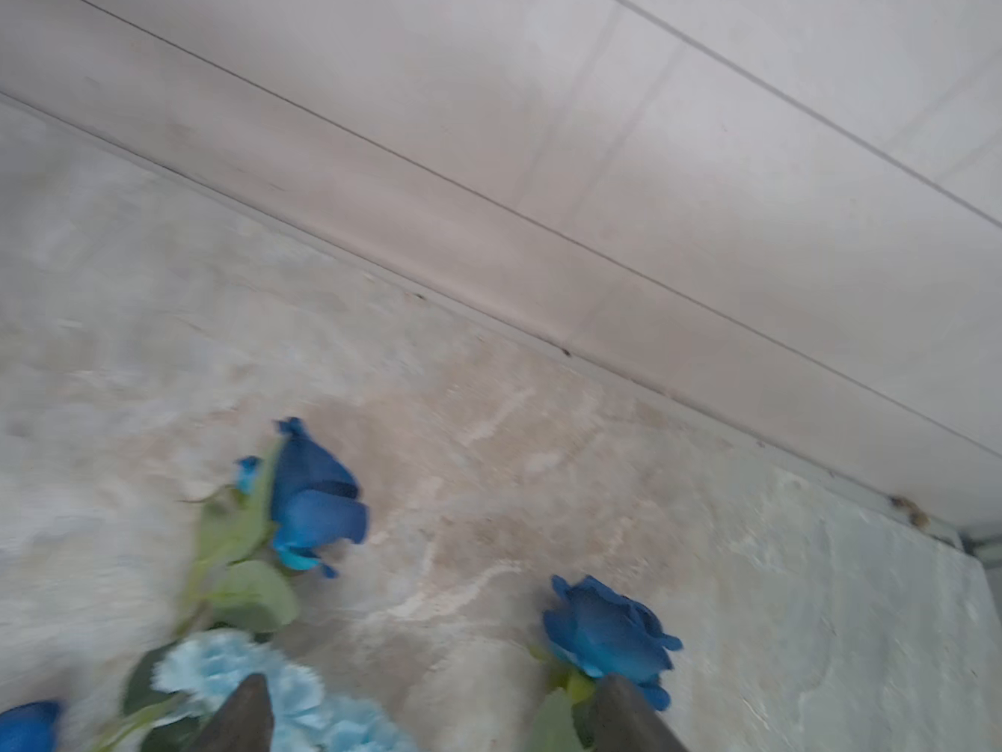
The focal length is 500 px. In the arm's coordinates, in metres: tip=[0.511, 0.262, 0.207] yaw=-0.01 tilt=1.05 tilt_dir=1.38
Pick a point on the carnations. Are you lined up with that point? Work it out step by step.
Carnations: at (293, 701)
Spot straight below the gripper: (333, 714)
Offset right in the picture ≈ -0.018 m
Offset up in the picture ≈ 0.004 m
Picture right, in the arm's axes = (cos(yaw), sin(yaw)) = (cos(-0.01), sin(-0.01)) = (1.000, -0.010)
Picture up, in the arm's axes = (-sin(yaw), cos(yaw)) = (0.010, 1.000)
Move = offset right · picture right + offset up · picture up = -0.018 · (1.000, -0.010) + 0.004 · (0.010, 1.000) = (-0.018, 0.004) m
Target = tip + move = (0.511, 0.262) + (-0.018, 0.004) = (0.493, 0.266) m
Distance to move = √((-0.018)² + 0.004²) = 0.018 m
Lined up (within 0.02 m)? 0.018 < 0.02, so yes
